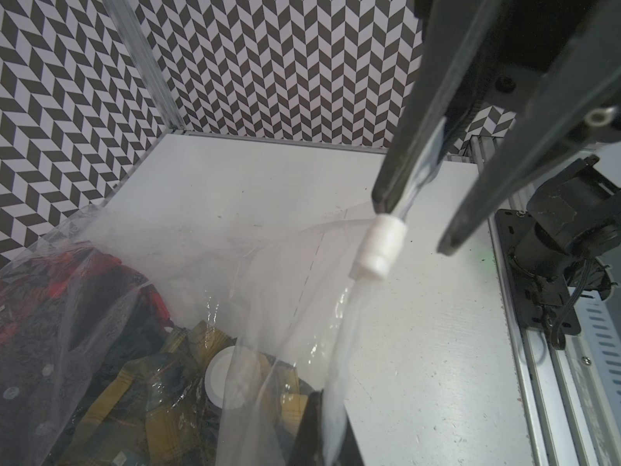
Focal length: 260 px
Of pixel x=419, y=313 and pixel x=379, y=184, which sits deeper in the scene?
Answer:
Pixel x=419, y=313 is further away.
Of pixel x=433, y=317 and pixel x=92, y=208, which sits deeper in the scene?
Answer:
Pixel x=92, y=208 is further away.
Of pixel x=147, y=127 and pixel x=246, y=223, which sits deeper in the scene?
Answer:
Pixel x=147, y=127 is further away.
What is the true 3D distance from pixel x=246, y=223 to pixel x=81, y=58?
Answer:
~15.3 inches
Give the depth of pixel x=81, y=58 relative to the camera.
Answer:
17.5 inches from the camera.
